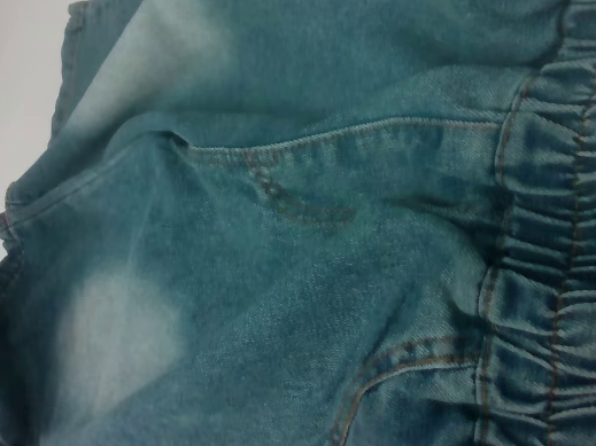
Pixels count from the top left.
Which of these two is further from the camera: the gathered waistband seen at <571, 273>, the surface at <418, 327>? surface at <418, 327>
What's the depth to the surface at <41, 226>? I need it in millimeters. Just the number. 511
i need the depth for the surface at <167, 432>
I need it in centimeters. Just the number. 35.1
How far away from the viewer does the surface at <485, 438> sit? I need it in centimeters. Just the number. 23.4
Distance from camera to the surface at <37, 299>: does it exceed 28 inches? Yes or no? no
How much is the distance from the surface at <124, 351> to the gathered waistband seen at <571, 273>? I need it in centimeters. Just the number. 27.5
